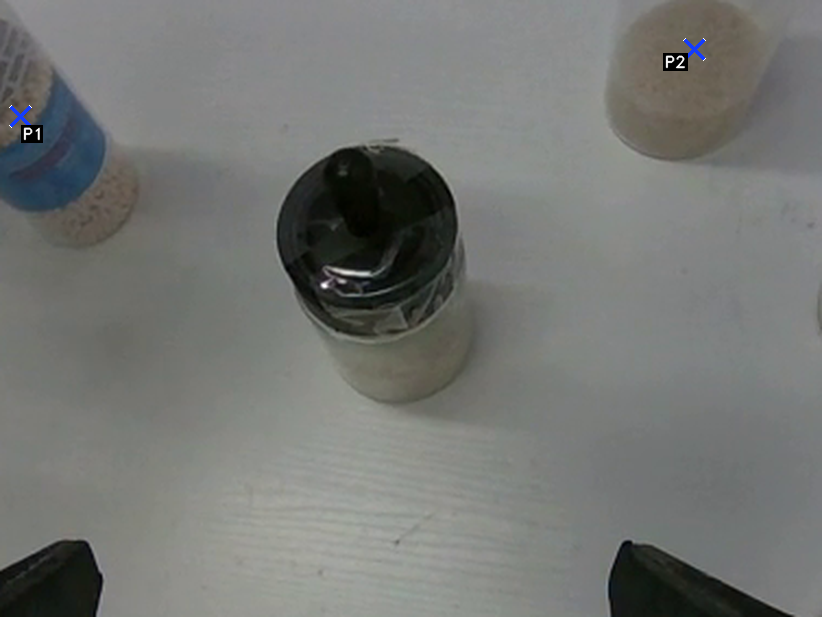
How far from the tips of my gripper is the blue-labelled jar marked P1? around 270 mm
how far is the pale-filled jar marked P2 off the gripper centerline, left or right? right by 131 mm
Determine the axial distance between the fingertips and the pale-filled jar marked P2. around 245 mm
